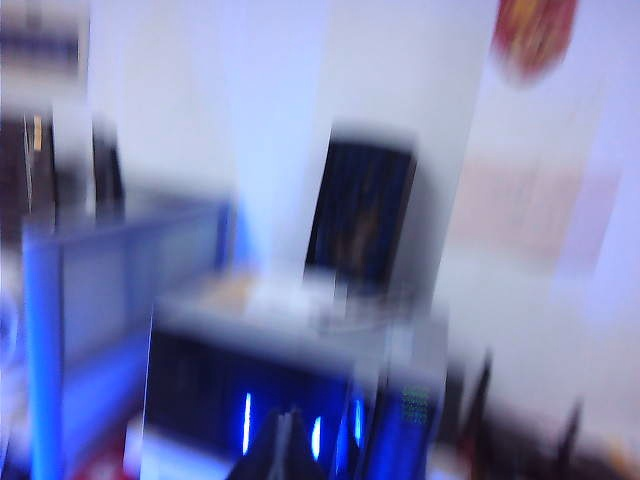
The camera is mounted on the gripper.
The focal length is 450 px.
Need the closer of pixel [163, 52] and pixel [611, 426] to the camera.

Pixel [611, 426].

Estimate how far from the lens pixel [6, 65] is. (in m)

1.39m.

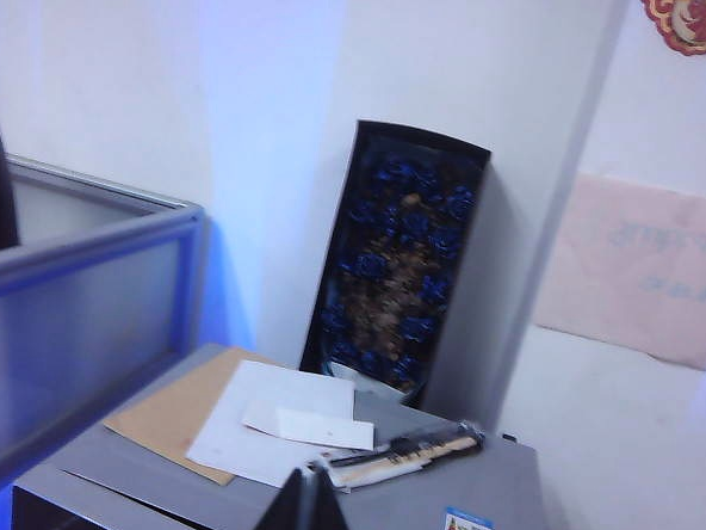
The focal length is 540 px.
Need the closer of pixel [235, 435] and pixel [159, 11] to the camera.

Pixel [235, 435].

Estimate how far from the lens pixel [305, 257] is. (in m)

1.00m.

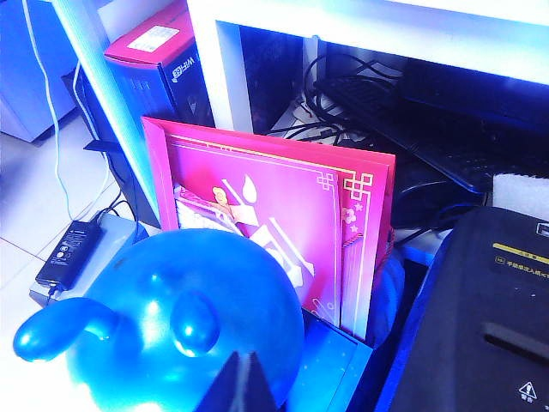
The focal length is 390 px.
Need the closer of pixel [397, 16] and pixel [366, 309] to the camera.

Pixel [397, 16].

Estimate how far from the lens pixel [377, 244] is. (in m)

0.46m.

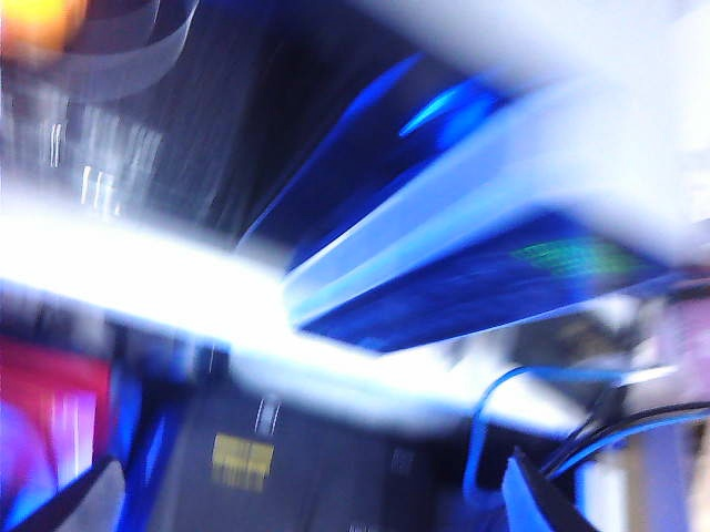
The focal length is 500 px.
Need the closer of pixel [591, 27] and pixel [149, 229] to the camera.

Pixel [591, 27].

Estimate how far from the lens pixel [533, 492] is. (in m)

0.09m.

